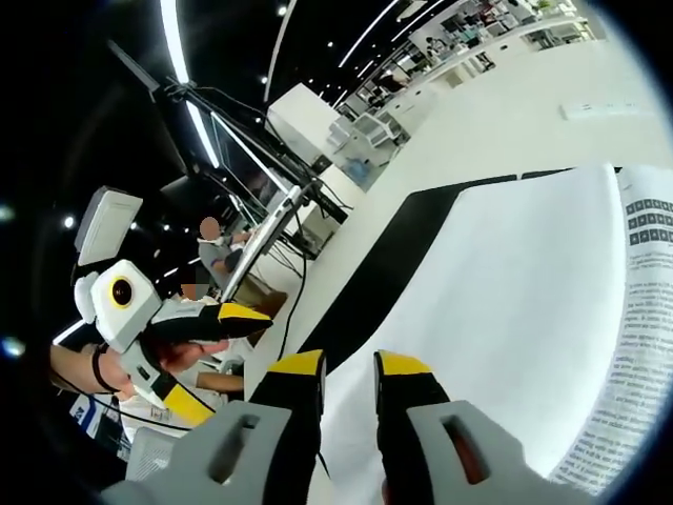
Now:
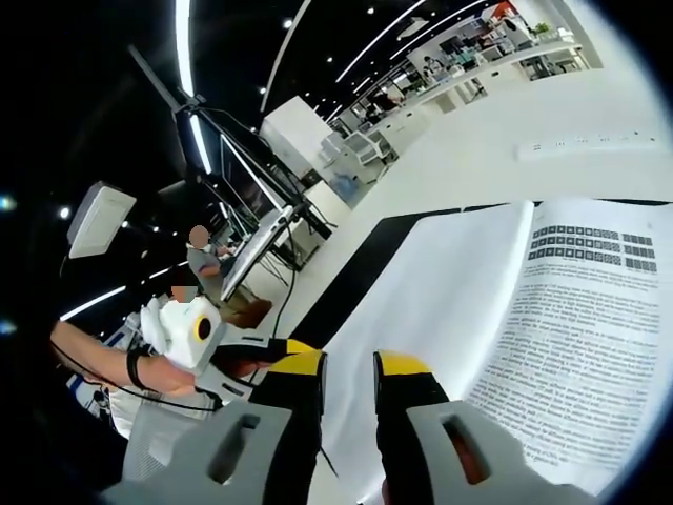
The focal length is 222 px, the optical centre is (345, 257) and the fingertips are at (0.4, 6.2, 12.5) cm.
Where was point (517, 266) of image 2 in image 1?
[621, 251]
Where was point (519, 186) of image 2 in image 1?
[577, 150]
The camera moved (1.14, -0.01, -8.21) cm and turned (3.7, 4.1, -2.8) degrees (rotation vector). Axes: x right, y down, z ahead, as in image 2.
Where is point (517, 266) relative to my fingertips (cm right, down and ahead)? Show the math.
In image 1: (621, 251)
Lens distortion: too large to triangulate
Depth ~ 13.8 cm
Right of the camera ~ 13.7 cm
Down from the camera ~ 0.8 cm
Offset = (right, down, depth) - fingertips = (13.7, 0.8, 13.8) - (0.4, 6.2, 12.5) = (13.3, -5.4, 1.3) cm
Would closing now pinch that exact spot? no
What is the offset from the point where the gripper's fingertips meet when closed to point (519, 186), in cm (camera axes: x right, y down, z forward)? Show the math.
In image 1: (577, 150)
Lens distortion: too large to triangulate
Depth ~ 19.9 cm
Right of the camera ~ 21.3 cm
Down from the camera ~ -8.6 cm
Offset = (right, down, depth) - fingertips = (21.3, -8.6, 19.9) - (0.4, 6.2, 12.5) = (20.9, -14.8, 7.4) cm
Would closing now pinch that exact spot? no
